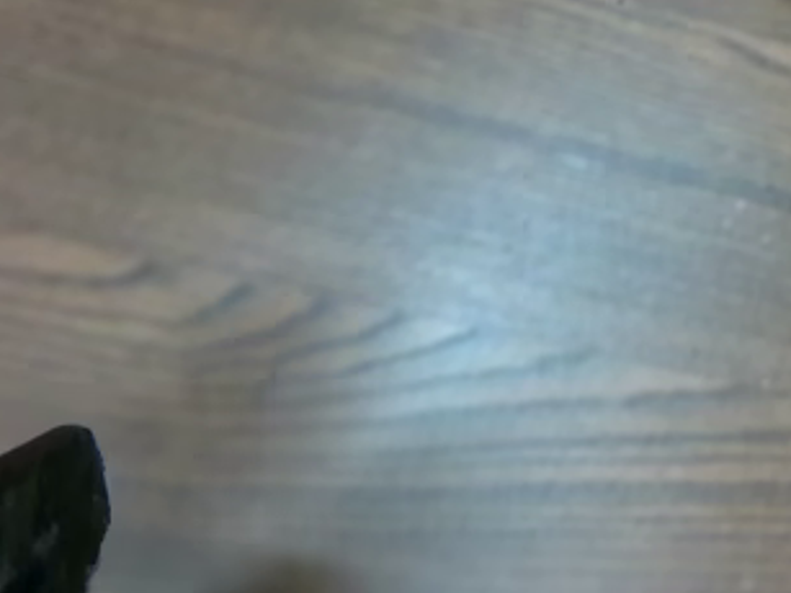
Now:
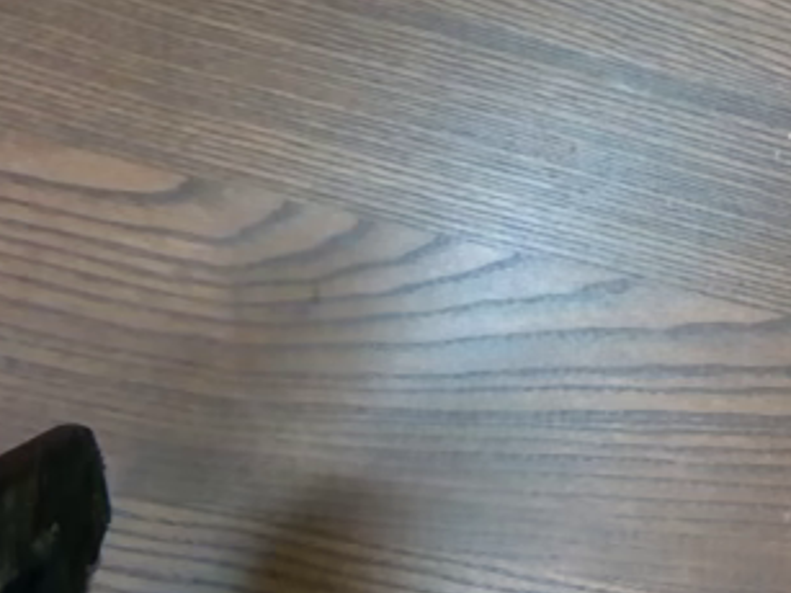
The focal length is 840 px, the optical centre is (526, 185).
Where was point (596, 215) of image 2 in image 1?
[551, 288]
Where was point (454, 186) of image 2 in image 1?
[411, 264]
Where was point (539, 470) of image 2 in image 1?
[499, 547]
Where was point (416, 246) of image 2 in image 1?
[373, 323]
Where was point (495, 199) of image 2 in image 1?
[452, 275]
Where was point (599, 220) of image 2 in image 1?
[554, 293]
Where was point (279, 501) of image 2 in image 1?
[236, 588]
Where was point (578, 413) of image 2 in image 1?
[537, 487]
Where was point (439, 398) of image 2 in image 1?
[398, 476]
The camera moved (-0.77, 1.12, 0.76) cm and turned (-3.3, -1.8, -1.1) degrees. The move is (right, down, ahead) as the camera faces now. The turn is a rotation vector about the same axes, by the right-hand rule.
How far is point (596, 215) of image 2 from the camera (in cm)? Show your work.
Match in image 1: (551, 288)
Lens distortion: small
Without the rotation = (551, 288) rotated by (3.3, 1.8, 1.1) degrees = (576, 240)
Disparity in y = 240 - 215 = 25 px
Pixels from centre = 240 - 185 = 55 px
Depth = (focal length × move down - pixels from centre × move ahead) / disparity = (840 × 1.12 - 55 × 0.76) / 25 = (940.8 - 41.8) / 25 = 899 / 25 = 36.0 cm
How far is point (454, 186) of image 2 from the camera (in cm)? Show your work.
Match in image 1: (411, 264)
Lens distortion: small
Without the rotation = (411, 264) rotated by (3.3, 1.8, 1.1) degrees = (437, 213)
Disparity in y = 213 - 186 = 27 px
Pixels from centre = 213 - 185 = 28 px
Depth = (focal length × move down - pixels from centre × move ahead) / disparity = (840 × 1.12 - 28 × 0.76) / 27 = (940.8 - 21.28) / 27 = 919.52 / 27 = 34.1 cm
